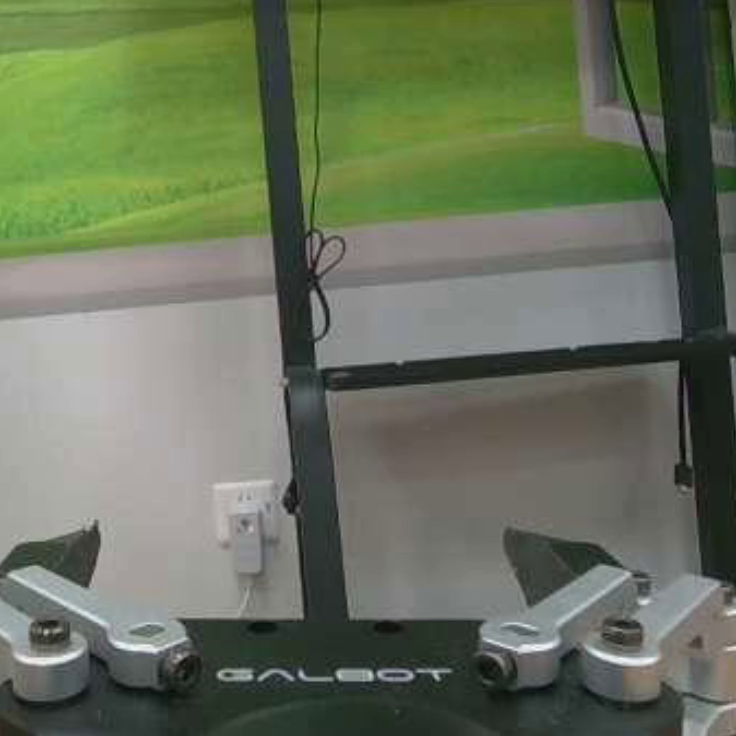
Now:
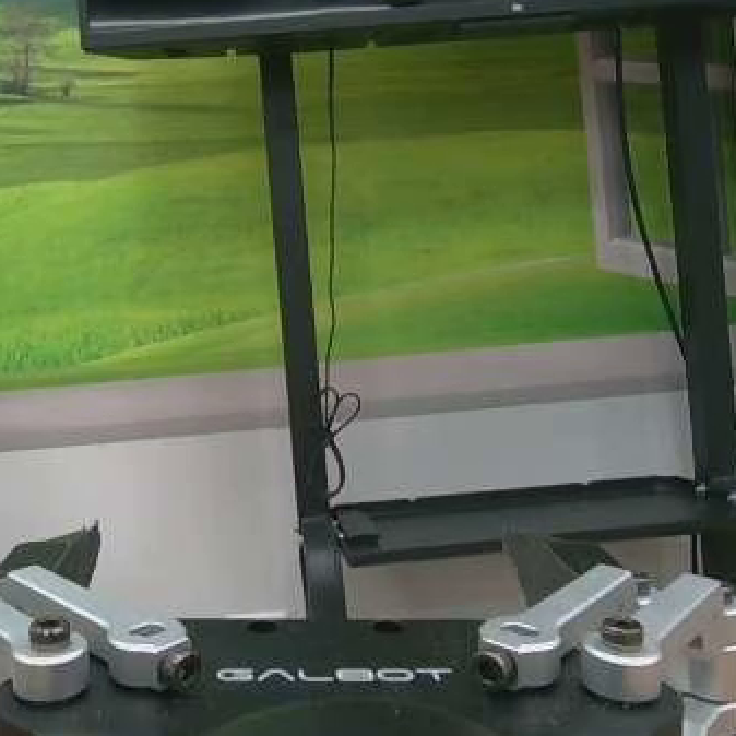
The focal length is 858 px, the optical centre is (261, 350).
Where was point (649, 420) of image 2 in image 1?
[636, 286]
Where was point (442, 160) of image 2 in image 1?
[429, 28]
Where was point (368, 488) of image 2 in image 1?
[354, 356]
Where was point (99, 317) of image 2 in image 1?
[85, 185]
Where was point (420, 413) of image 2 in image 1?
[407, 281]
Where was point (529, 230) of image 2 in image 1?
[516, 98]
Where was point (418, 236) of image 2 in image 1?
[405, 104]
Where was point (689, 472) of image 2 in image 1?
[676, 332]
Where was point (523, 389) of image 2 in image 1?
[510, 257]
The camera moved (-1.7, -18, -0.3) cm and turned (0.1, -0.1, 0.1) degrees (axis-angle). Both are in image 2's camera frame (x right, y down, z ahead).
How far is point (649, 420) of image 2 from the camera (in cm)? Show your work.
In image 1: (636, 286)
Lens distortion: small
Corrected for the turn = (636, 286) rotated by (-0.1, 0.1, -0.1) degrees = (638, 287)
Disparity in y = 287 - 420 = -133 px
Pixels from centre = 287 - 350 = -63 px
Depth = (focal length × move down - pixels from centre × move ahead) / disparity = (858 × (-18) - (-63) × (-0.3)) / (-133) = (-15444 - 18.9) / (-133) = -15462.9 / (-133) = 116.3 cm
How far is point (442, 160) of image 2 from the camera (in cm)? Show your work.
In image 1: (429, 28)
Lens distortion: small
Corrected for the turn = (429, 28) rotated by (-0.1, 0.1, -0.1) degrees = (430, 29)
Disparity in y = 29 - 160 = -131 px
Pixels from centre = 29 - 350 = -321 px
Depth = (focal length × move down - pixels from centre × move ahead) / disparity = (858 × (-18) - (-321) × (-0.3)) / (-131) = (-15444 - 96.3) / (-131) = -15540.3 / (-131) = 118.6 cm
